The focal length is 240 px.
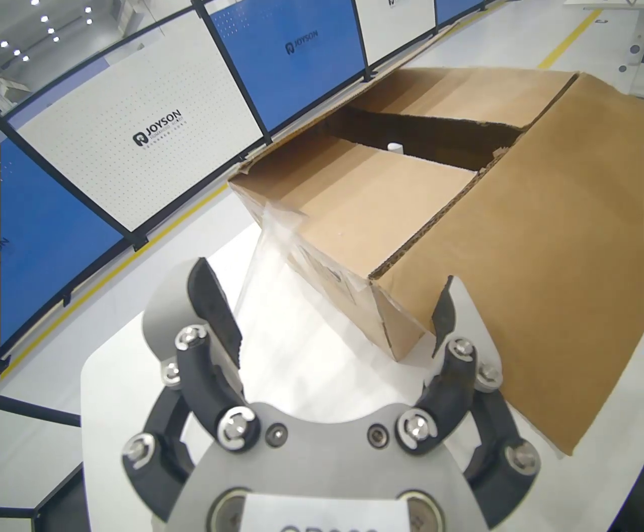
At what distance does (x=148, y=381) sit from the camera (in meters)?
0.352

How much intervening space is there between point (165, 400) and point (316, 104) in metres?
2.901

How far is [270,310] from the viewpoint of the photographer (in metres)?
0.358

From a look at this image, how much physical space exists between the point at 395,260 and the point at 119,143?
2.310m

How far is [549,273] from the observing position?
0.396ft

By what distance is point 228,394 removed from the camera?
0.223 feet

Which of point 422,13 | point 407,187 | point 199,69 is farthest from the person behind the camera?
point 422,13

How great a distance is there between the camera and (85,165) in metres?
1.559

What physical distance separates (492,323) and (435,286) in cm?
3.3

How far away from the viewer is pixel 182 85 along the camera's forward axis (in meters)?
1.708

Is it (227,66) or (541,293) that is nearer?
(541,293)

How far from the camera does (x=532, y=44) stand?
205.9cm

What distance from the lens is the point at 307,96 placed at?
2327 mm

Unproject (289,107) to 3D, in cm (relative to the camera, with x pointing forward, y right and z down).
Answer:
(227.6, -36.8, -153.7)

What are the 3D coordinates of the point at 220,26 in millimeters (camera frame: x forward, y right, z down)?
(1662, -797, -1784)

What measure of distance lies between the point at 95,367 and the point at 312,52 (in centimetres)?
278.8

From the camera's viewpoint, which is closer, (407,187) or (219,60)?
(407,187)
